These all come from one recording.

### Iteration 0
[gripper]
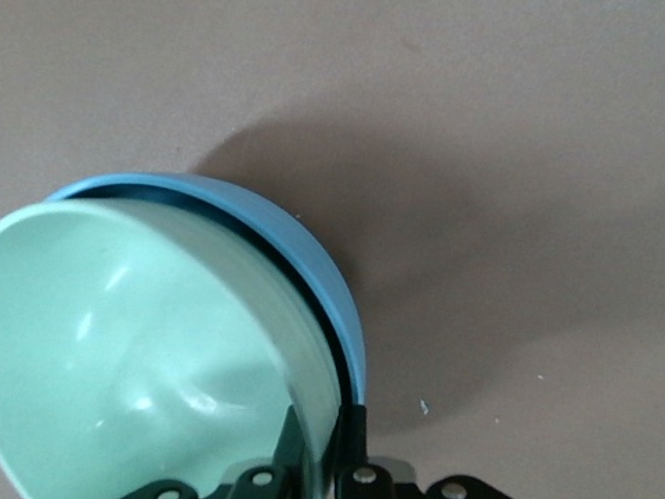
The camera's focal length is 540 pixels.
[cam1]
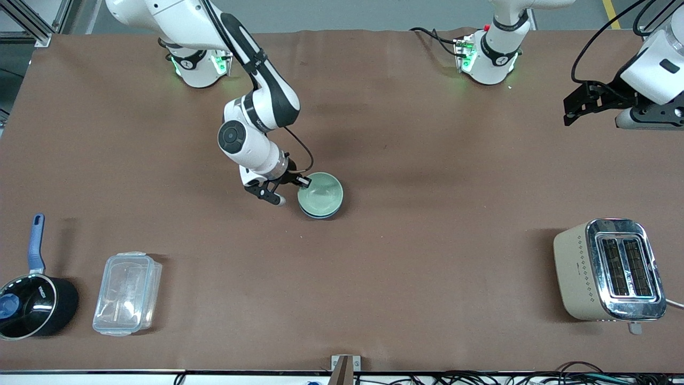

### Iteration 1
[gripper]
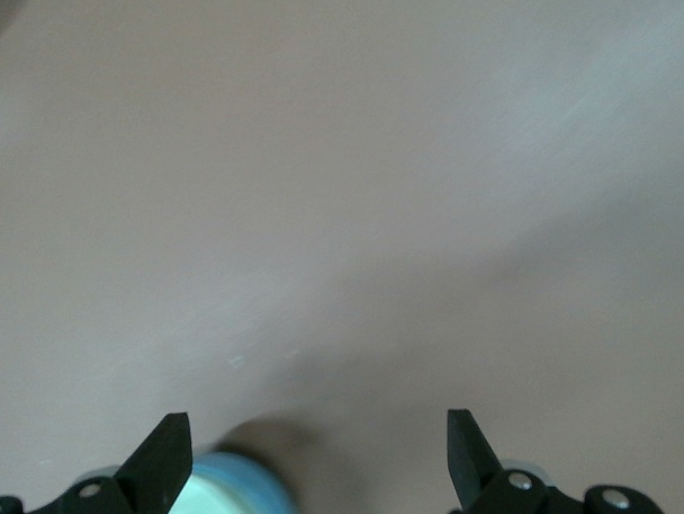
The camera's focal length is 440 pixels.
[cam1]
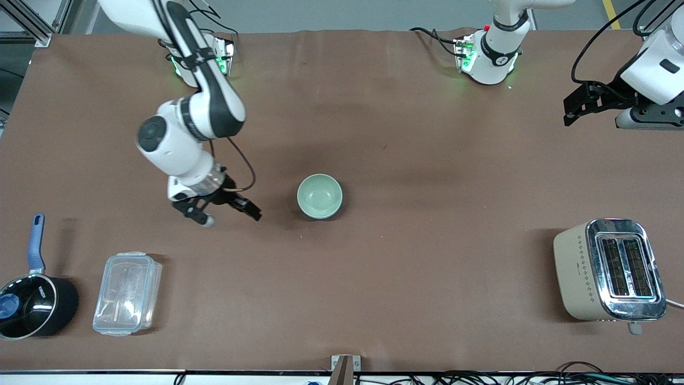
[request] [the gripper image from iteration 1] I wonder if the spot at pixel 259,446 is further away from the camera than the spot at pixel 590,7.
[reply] Yes.
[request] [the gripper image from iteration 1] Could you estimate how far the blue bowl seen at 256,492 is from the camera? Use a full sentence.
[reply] From the lens, the blue bowl seen at 256,492 is about 12.0 inches away.
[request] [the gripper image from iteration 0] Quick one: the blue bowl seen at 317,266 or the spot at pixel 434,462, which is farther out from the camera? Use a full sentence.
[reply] Of the spot at pixel 434,462 and the blue bowl seen at 317,266, the more distant from the viewpoint is the spot at pixel 434,462.
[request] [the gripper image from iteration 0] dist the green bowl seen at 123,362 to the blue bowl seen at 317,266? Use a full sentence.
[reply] A straight line from the green bowl seen at 123,362 to the blue bowl seen at 317,266 would be 3.4 inches long.
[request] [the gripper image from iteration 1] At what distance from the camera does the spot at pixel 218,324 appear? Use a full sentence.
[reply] Looking through the camera, the spot at pixel 218,324 is about 13.1 inches away.
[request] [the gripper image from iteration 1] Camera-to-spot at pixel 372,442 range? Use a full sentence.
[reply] The distance from the camera to the spot at pixel 372,442 is 12.1 inches.
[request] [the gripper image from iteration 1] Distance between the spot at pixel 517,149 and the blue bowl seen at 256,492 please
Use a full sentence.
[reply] The distance from the spot at pixel 517,149 to the blue bowl seen at 256,492 is 11.3 inches.
